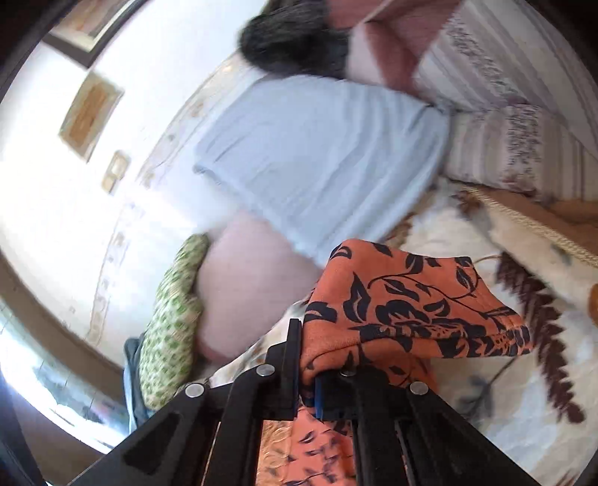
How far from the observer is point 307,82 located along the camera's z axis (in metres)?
0.433

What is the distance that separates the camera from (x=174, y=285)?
54.5 centimetres

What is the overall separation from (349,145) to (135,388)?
3.213ft

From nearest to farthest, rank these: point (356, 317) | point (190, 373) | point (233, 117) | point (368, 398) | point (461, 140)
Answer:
1. point (368, 398)
2. point (356, 317)
3. point (461, 140)
4. point (233, 117)
5. point (190, 373)

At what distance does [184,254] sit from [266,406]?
2.303 ft

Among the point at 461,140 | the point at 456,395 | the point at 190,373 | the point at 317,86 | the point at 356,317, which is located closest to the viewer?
the point at 356,317

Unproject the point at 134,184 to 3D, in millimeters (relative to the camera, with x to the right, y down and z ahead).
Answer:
(-617, -290, 638)

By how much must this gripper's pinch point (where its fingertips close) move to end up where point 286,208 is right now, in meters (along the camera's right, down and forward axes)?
(-0.030, -0.130, 0.249)

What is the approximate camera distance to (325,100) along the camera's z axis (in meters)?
0.390

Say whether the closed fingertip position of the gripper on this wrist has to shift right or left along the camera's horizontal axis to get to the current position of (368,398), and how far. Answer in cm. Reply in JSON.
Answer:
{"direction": "right", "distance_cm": 1.8}

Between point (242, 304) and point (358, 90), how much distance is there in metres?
0.558

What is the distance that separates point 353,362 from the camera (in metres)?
0.080

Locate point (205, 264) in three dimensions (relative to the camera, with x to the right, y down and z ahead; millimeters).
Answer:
(-290, 3, 637)

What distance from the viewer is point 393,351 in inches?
3.31

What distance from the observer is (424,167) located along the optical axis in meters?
0.302

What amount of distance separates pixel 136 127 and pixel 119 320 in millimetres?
945

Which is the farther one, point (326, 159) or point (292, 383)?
point (326, 159)

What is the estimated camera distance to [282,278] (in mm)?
517

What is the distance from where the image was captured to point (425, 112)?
301 millimetres

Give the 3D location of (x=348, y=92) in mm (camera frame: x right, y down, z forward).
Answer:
(93, -356, 374)

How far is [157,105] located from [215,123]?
0.290 m

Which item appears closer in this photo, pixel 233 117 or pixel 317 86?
pixel 317 86

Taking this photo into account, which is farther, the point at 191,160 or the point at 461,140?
the point at 191,160

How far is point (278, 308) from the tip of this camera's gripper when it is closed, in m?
0.425

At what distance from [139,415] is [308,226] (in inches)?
33.03

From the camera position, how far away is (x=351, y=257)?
13.0 centimetres

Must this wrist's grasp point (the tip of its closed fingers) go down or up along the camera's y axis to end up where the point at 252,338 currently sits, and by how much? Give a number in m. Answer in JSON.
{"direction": "down", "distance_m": 0.162}
